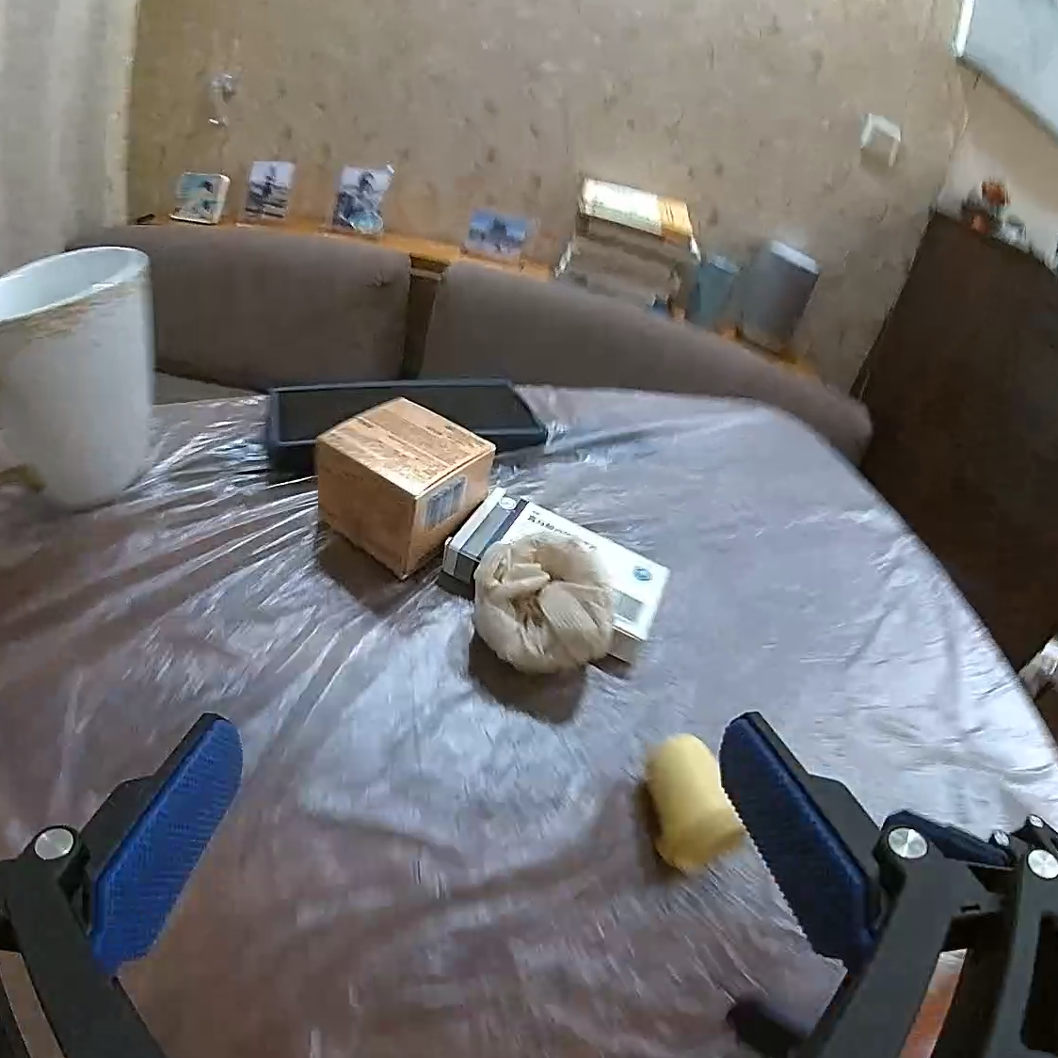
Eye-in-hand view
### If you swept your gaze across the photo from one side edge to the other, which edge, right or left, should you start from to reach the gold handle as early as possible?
Left

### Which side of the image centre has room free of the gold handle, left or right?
Right

